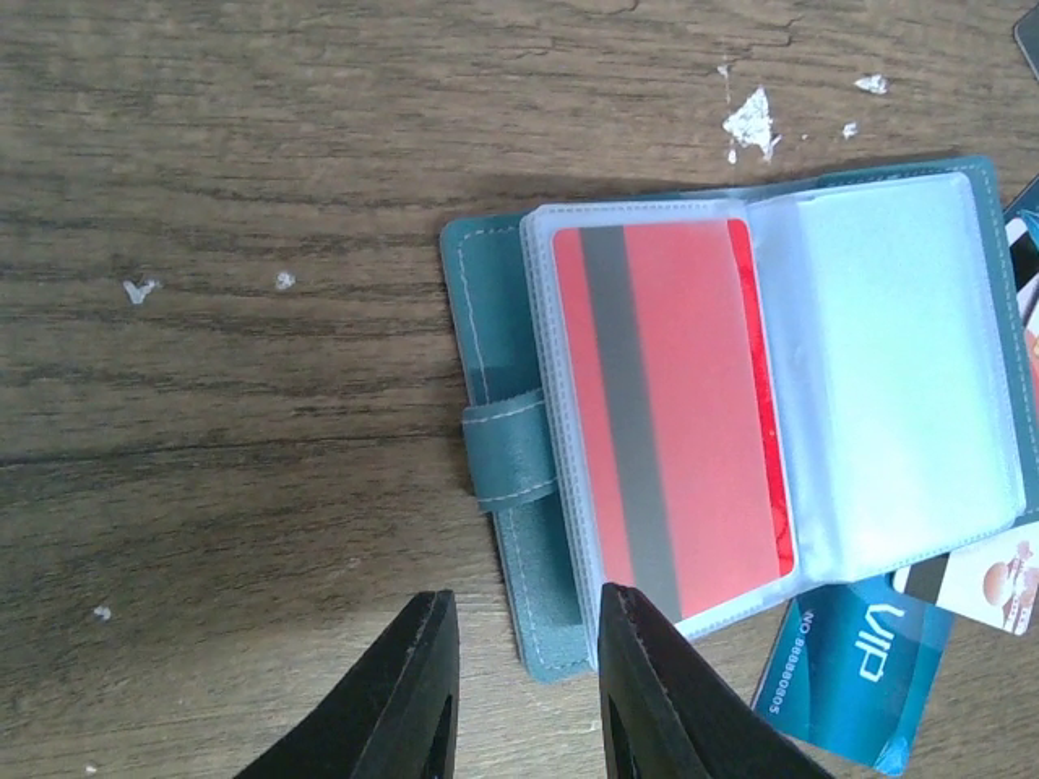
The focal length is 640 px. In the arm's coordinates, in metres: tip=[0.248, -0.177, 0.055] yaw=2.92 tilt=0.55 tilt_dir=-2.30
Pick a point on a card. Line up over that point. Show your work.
Card: pixel (661, 309)
Going straight down, the gripper lands at: (467, 560)
Gap right in the picture ≈ 0.039 m
Gap up in the picture ≈ 0.054 m
Picture right, in the arm's axes = (cos(yaw), sin(yaw)) = (cos(2.92), sin(2.92)) = (-0.976, 0.220)
Picture up, in the arm's axes = (-sin(yaw), cos(yaw)) = (-0.220, -0.976)
Move = gap right * picture right + gap up * picture up = 0.039 * (-0.976, 0.220) + 0.054 * (-0.220, -0.976) = (-0.050, -0.044) m
Goal = tip + move = (0.248, -0.177) + (-0.050, -0.044) = (0.198, -0.221) m
Distance to move = sqrt((-0.050)^2 + (-0.044)^2) = 0.067 m
Lined up already (within 0.02 m)? 0.067 >= 0.02, so no
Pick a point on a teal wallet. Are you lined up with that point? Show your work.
Teal wallet: pixel (507, 434)
Going straight down, the gripper lands at: (467, 560)
Gap right in the picture ≈ 0.005 m
Gap up in the picture ≈ 0.028 m
Picture right, in the arm's axes = (cos(yaw), sin(yaw)) = (cos(2.92), sin(2.92)) = (-0.976, 0.220)
Picture up, in the arm's axes = (-sin(yaw), cos(yaw)) = (-0.220, -0.976)
Move = gap right * picture right + gap up * picture up = 0.005 * (-0.976, 0.220) + 0.028 * (-0.220, -0.976) = (-0.011, -0.026) m
Goal = tip + move = (0.248, -0.177) + (-0.011, -0.026) = (0.237, -0.203) m
Distance to move = sqrt((-0.011)^2 + (-0.026)^2) = 0.028 m
Lined up (within 0.02 m)? 0.028 >= 0.02, so no
